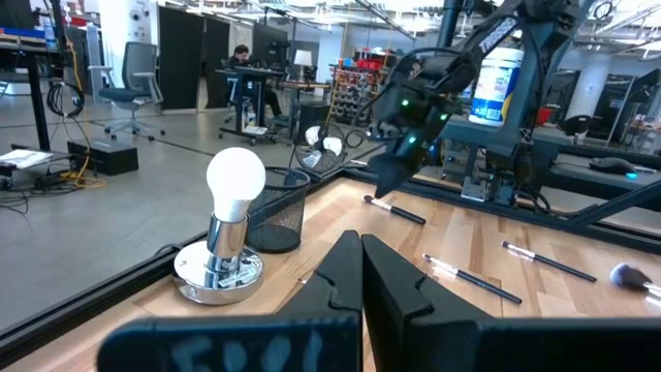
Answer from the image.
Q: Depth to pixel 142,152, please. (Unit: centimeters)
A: about 281.7cm
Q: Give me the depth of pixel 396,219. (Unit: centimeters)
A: about 48.0cm
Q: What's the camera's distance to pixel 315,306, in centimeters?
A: about 6.1cm
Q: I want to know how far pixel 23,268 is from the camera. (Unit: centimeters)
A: about 146.1cm
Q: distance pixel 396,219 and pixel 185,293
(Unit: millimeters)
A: about 290mm
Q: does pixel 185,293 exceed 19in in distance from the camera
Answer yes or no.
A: no
